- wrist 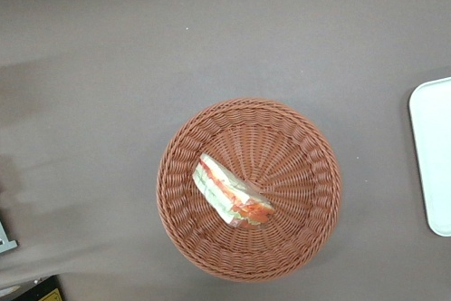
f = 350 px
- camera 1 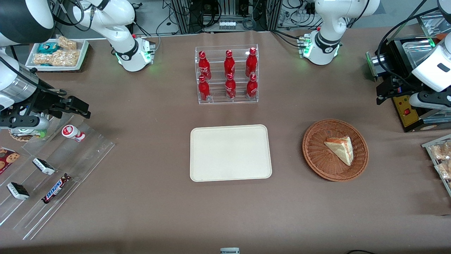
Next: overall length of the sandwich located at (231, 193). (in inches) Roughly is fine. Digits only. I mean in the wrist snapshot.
6
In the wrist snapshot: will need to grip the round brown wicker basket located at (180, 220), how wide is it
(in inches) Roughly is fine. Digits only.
11
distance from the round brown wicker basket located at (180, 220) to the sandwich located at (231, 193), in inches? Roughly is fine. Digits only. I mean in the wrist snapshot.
5
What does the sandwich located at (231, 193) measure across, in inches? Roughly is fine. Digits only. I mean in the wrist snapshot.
2
